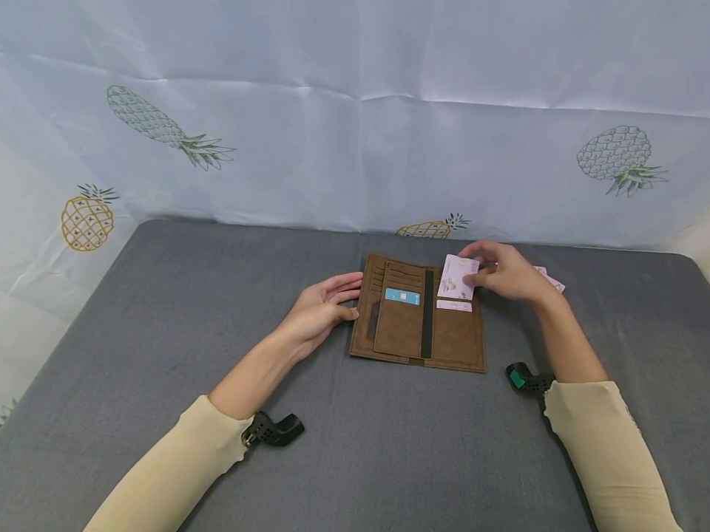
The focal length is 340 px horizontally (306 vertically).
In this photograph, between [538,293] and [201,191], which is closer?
[538,293]

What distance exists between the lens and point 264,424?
1.282ft

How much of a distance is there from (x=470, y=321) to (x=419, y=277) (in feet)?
0.354

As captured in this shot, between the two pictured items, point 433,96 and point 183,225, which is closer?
point 433,96

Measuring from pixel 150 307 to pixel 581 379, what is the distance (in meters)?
0.594

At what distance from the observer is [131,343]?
0.496m

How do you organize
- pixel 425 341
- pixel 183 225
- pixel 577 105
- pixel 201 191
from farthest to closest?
pixel 183 225, pixel 201 191, pixel 425 341, pixel 577 105

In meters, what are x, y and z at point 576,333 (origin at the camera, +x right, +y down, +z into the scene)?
(0.262, 0.090, 0.387)

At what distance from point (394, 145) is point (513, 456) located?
1.503ft

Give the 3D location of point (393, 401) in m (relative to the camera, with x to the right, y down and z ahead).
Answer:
(0.051, 0.197, 0.444)

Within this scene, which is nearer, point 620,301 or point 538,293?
point 538,293

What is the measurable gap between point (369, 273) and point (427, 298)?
0.101 metres

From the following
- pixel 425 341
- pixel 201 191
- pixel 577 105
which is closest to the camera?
pixel 577 105

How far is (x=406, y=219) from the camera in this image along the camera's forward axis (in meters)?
0.592

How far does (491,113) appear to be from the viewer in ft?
1.320

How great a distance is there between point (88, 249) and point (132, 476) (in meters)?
0.464

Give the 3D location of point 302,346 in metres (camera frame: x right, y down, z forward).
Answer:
(-0.065, 0.111, 0.428)

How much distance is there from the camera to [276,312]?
52.5cm

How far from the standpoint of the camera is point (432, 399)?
0.443 meters

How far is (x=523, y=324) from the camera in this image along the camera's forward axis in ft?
1.634

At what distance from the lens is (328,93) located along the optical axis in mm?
393

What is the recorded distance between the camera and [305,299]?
0.465 meters

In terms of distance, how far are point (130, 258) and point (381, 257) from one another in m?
0.413
